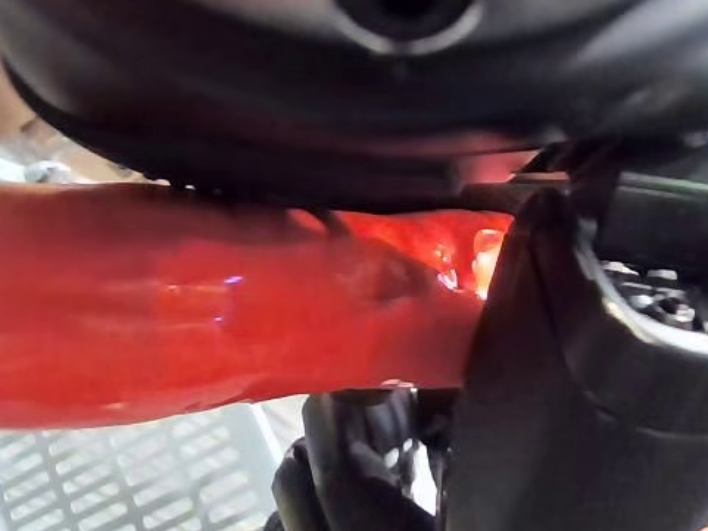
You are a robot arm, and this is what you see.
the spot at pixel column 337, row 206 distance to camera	74 millimeters.
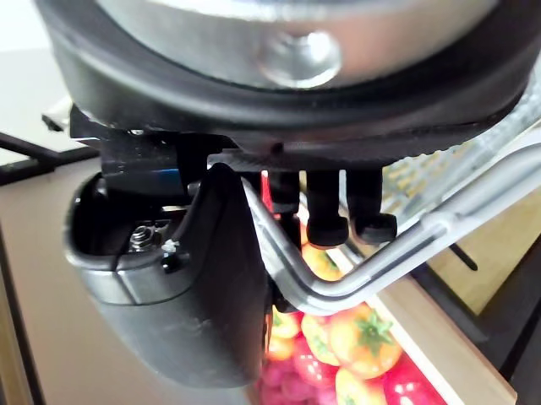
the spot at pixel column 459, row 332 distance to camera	229 millimeters.
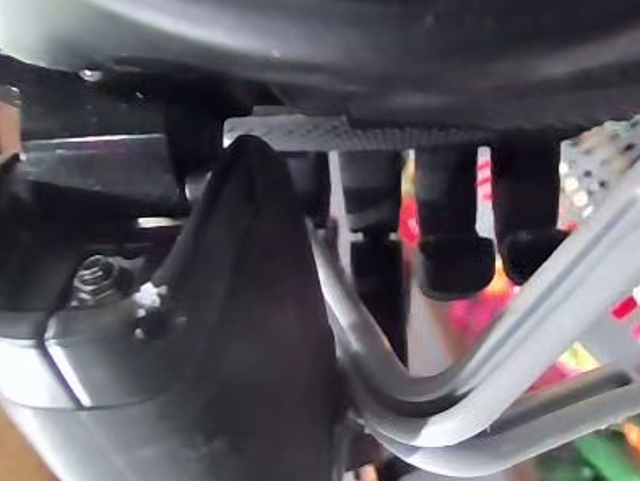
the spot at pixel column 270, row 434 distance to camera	68 millimeters.
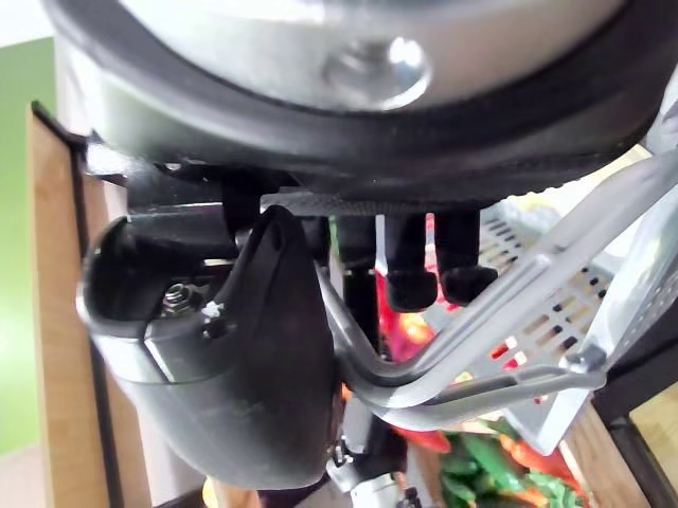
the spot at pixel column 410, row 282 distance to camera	130 millimeters.
